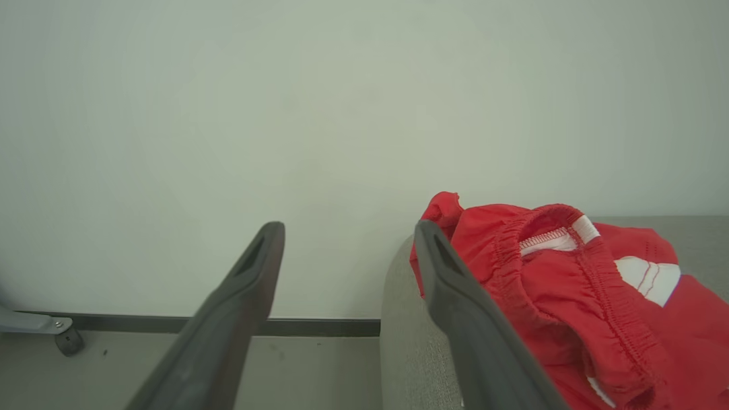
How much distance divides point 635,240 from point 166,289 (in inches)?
29.52

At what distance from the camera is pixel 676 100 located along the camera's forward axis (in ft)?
1.47

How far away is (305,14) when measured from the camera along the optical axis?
1.425 ft

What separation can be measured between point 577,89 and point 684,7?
0.14 m

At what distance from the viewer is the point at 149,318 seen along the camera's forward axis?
705 millimetres

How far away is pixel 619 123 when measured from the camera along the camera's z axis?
469 millimetres

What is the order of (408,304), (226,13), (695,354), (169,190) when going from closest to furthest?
(695,354) < (408,304) < (226,13) < (169,190)

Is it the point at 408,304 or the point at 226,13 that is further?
the point at 226,13

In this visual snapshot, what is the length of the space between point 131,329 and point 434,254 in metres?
0.86

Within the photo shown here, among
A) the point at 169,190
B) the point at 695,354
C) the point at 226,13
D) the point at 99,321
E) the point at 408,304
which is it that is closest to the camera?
the point at 695,354

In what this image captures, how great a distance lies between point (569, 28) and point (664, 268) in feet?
1.15

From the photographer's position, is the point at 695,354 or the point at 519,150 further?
the point at 519,150

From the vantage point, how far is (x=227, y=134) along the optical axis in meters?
0.51

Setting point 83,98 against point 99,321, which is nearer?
point 83,98

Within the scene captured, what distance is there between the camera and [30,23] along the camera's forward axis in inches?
17.76

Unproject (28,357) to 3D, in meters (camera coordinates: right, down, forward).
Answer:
(-0.713, 0.322, 0.658)

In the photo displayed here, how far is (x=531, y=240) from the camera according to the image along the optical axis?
23.2 centimetres

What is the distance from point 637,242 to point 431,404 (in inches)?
7.83

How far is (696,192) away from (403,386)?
1.811 feet

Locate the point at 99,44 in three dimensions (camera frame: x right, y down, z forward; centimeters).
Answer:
(-36.8, -22.4, 46.1)

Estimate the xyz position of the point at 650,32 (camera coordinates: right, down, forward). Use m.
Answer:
(0.360, -0.217, 0.416)

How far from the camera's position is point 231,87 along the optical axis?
1.574 ft

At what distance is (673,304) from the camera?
0.628 feet
